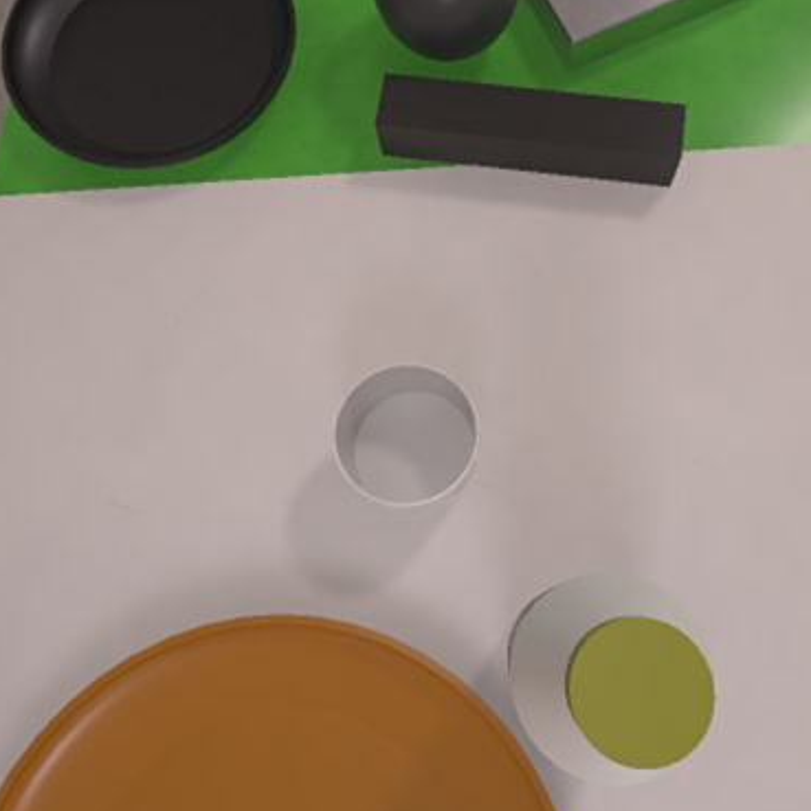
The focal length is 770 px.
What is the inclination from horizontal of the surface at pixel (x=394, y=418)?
0°.
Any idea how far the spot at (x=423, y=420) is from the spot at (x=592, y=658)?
7 inches.
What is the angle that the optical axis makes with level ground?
73°.
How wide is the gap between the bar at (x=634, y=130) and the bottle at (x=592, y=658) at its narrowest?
7 inches.
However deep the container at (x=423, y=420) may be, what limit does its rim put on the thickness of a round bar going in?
2 inches.
